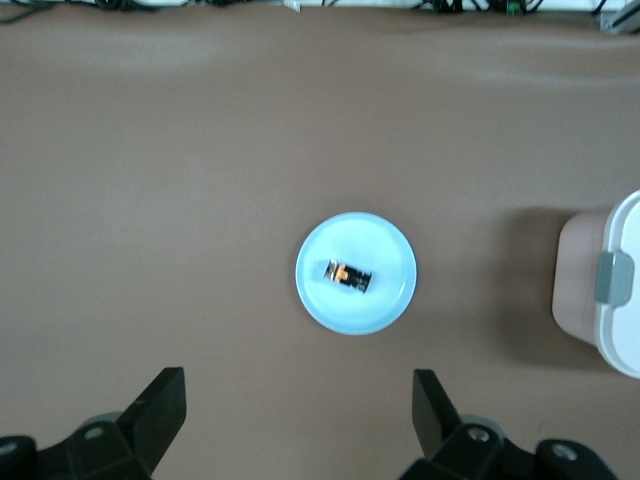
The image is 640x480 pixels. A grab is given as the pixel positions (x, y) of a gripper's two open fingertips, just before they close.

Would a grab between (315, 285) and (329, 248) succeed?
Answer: No

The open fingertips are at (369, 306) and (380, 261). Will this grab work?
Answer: No

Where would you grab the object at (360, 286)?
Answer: [[342, 293], [355, 259]]

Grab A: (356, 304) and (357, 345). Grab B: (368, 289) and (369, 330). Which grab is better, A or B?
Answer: A

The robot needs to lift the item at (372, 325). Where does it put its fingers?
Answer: [[364, 299], [383, 336]]

